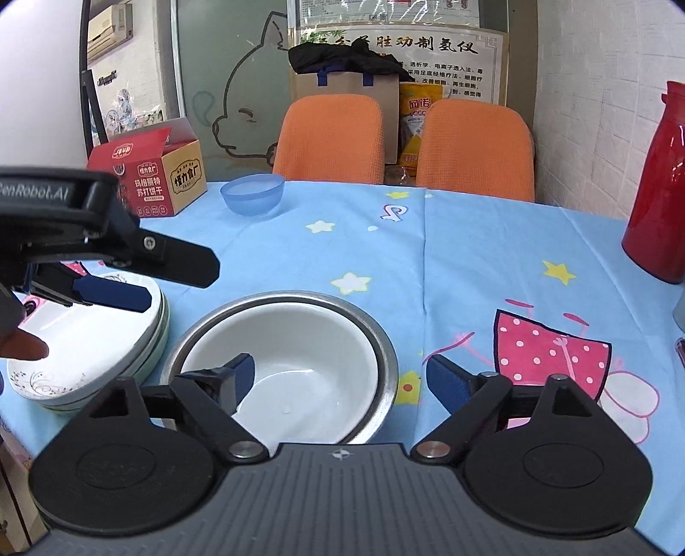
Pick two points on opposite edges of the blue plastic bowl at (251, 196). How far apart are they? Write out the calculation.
Physical size ≈ 8.7 cm
Edge pixels: (223, 200), (283, 190)
Size in pixels = √((283 - 223)² + (200 - 190)²) = 61 px
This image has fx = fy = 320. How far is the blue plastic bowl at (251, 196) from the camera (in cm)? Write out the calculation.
Depth = focal length · physical size / size in pixels = 320 · 8.7 / 61 = 45.6 cm
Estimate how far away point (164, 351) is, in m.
0.239
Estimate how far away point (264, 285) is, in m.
0.317
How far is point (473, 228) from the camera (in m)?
0.401
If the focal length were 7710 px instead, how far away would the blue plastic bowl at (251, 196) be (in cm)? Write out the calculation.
Depth = focal length · physical size / size in pixels = 7710 · 8.7 / 61 = 1099.6 cm
